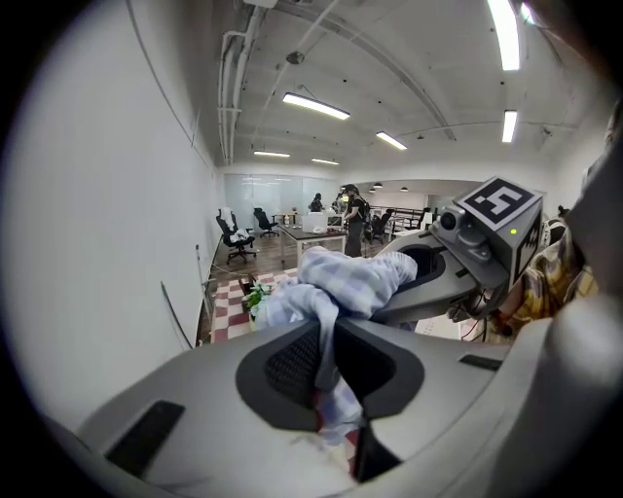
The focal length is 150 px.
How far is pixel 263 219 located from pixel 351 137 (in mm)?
4180

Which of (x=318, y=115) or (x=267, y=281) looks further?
(x=318, y=115)

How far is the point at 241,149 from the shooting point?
432.0cm

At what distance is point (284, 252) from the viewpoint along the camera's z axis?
3.516m

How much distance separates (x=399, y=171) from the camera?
438.1 cm

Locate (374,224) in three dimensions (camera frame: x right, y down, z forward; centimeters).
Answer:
(149.2, -58.3, 407.2)

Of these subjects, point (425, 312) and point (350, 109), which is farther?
point (350, 109)

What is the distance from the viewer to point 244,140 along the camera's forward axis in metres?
4.136

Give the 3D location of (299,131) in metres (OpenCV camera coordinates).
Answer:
(-0.752, -3.681, 4.069)

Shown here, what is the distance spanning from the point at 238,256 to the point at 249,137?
3.943 metres

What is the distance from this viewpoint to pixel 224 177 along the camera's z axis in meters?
4.364

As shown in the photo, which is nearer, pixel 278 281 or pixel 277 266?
pixel 278 281

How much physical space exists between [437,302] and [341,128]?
16.999ft

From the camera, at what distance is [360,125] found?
11.488ft

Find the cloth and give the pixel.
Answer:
(342, 280)

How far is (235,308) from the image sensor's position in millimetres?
579

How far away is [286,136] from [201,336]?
550.4cm

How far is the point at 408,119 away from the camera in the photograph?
267.8 centimetres
